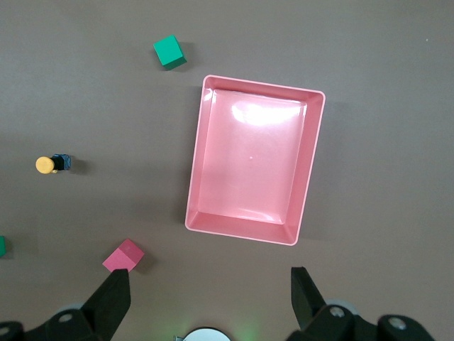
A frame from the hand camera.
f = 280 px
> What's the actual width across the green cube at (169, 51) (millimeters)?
51
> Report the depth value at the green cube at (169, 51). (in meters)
0.579
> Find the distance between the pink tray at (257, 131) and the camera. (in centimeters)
64.3
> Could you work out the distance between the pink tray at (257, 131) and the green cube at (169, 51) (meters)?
0.259
